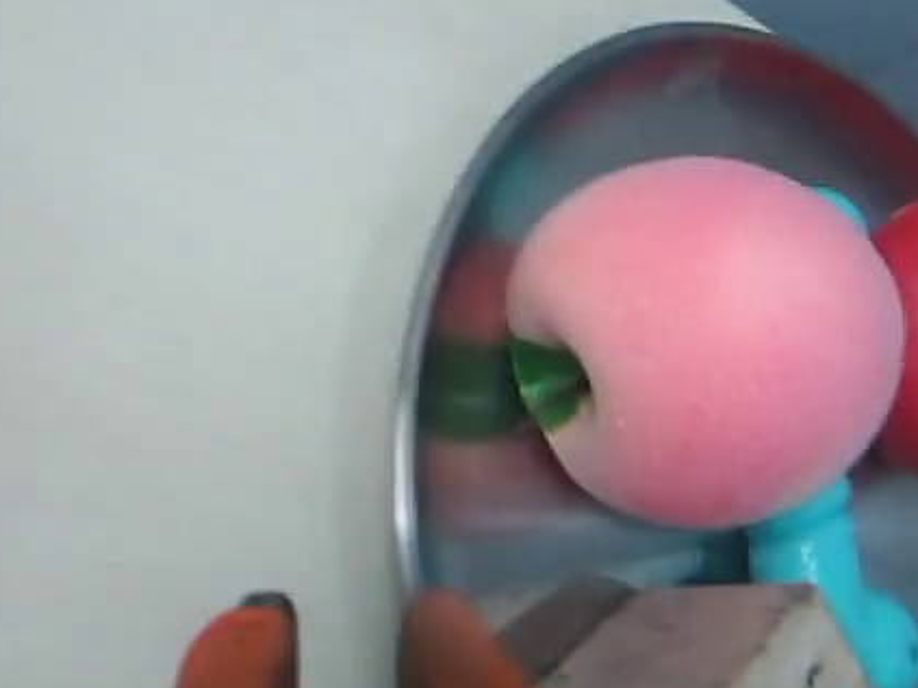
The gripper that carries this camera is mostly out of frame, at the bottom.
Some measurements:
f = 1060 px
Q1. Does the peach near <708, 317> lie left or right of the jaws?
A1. right

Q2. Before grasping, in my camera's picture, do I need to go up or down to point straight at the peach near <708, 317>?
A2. up

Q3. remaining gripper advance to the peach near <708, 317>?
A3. 9.7 centimetres

